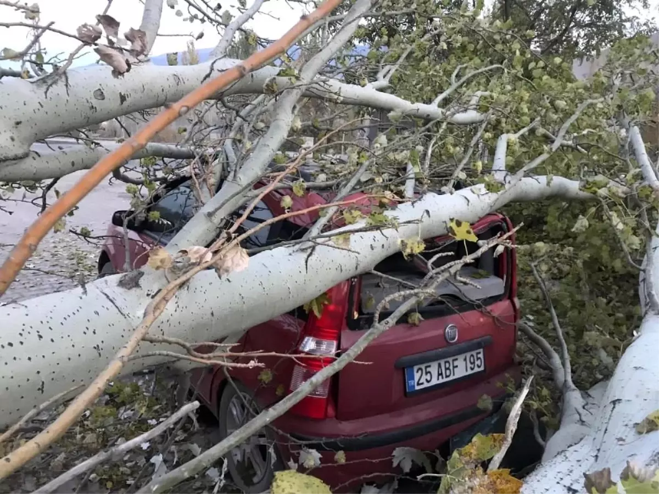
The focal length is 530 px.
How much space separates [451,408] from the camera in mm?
2779

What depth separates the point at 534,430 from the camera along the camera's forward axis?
280 centimetres

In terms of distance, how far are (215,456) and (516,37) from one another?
4555 mm

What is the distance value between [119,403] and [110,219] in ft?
25.8

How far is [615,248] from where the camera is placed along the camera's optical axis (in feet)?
13.4

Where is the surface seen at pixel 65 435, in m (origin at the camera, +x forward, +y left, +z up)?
(2.85, 1.43, -1.02)

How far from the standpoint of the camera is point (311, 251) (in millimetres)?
1851

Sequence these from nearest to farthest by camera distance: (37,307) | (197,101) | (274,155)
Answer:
(197,101) → (37,307) → (274,155)

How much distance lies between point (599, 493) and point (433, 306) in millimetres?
1665

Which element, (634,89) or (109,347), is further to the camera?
(634,89)

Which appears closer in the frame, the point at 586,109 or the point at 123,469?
the point at 123,469

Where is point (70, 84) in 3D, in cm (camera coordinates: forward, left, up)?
(158, 78, 49)

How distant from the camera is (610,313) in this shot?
388cm

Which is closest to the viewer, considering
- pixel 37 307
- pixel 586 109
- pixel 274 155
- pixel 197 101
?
pixel 197 101

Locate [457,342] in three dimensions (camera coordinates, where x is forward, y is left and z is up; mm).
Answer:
(2783, -674, -503)

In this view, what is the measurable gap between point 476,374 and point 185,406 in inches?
81.7

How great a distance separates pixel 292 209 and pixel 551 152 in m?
1.75

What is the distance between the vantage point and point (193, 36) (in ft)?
8.46

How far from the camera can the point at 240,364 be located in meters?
1.25

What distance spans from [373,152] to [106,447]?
202 centimetres

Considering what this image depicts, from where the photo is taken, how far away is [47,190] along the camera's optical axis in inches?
110

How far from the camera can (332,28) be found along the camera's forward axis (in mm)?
4008

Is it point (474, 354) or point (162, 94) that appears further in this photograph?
point (474, 354)
